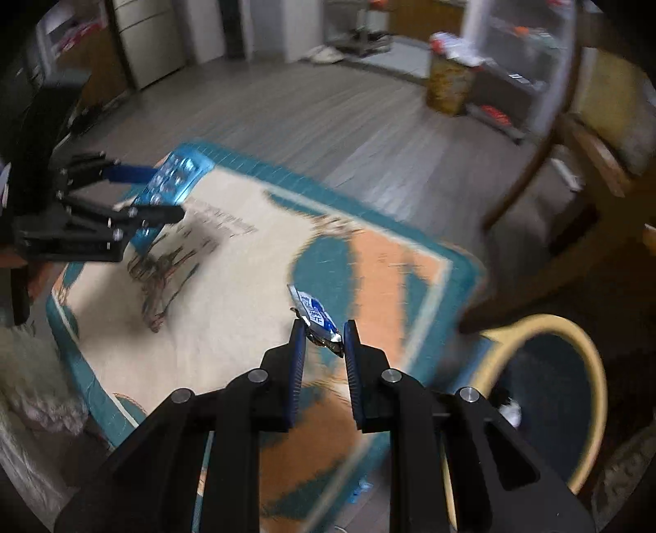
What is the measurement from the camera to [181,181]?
6.96 inches

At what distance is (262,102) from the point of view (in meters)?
0.94

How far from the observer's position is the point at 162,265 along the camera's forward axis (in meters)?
0.26

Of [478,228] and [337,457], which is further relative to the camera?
[478,228]

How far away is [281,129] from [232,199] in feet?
2.09

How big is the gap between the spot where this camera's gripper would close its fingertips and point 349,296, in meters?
0.11

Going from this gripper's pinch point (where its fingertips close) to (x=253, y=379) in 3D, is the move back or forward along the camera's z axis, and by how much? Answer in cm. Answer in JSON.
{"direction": "back", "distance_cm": 5.6}

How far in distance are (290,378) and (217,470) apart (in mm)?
41

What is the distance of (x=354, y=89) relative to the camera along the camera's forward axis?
39.71 inches

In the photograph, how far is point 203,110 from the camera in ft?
3.11

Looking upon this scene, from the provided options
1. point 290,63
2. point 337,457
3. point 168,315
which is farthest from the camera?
point 290,63

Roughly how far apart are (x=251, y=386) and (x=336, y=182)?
0.64 metres

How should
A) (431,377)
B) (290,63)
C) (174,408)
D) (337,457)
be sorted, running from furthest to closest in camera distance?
(290,63) → (431,377) → (337,457) → (174,408)

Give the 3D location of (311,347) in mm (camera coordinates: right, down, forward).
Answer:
(-12, 70, 216)

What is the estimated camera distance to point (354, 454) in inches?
6.54

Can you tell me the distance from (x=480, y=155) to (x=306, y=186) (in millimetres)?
832

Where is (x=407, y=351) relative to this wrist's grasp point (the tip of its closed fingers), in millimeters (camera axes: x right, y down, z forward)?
(73, 38, 80)

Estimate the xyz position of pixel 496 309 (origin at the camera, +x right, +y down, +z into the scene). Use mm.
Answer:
(288, 70, 351)

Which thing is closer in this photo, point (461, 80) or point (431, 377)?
point (431, 377)

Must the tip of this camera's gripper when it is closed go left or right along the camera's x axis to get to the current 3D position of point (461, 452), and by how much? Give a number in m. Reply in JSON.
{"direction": "right", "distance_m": 0.035}

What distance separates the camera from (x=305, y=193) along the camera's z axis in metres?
0.30

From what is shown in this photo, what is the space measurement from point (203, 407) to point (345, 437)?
0.16 meters

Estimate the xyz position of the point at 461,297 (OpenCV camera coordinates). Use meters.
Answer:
(0.144, 0.031, 0.238)

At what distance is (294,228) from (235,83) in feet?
4.67

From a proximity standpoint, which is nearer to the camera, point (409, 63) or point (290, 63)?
point (290, 63)

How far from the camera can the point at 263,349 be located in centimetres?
21.6

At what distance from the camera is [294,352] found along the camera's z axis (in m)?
0.09
